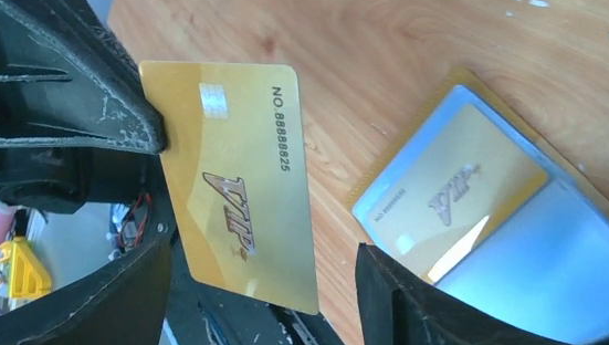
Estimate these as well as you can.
distance camera to the stiff gold card @ (241, 186) ... 146mm.
the point at (493, 48) distance from lens ... 240mm.
3D distance between the stiff gold card @ (241, 186) and the point at (138, 137) ... 36mm.
farther from viewpoint the point at (19, 102) vs the point at (118, 21) ... The point at (118, 21).
